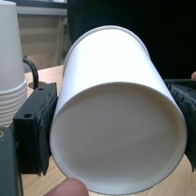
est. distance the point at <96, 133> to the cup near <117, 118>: 1 cm
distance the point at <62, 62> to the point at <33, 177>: 185 cm
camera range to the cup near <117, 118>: 8 cm
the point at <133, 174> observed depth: 9 cm
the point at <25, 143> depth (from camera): 7 cm
